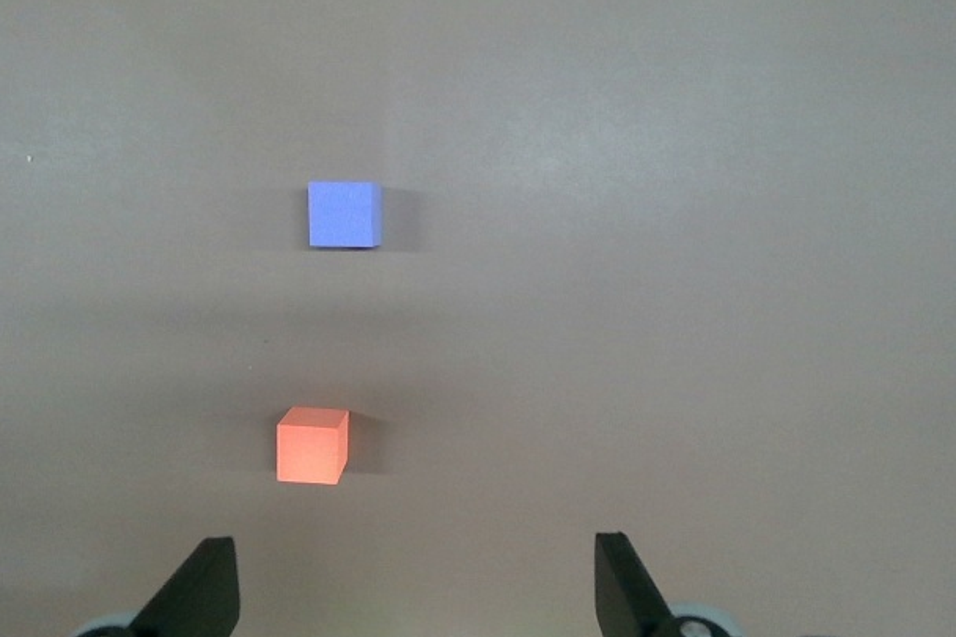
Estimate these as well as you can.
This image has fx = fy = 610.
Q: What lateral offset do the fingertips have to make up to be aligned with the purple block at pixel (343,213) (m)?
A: left 0.091 meters
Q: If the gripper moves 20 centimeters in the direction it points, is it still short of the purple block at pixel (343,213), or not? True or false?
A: true
